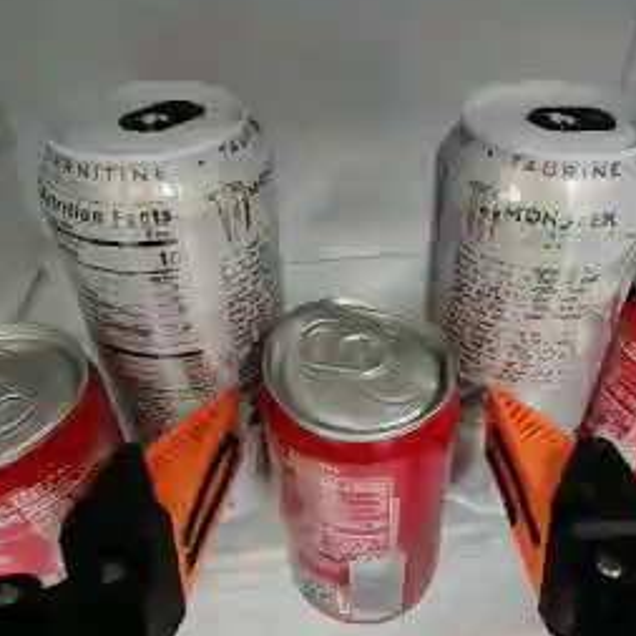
The distance between the lens and the small red can at x=363, y=493 is 0.162 m.
Edge to edge, the small red can at x=363, y=493 spans 0.050 m.
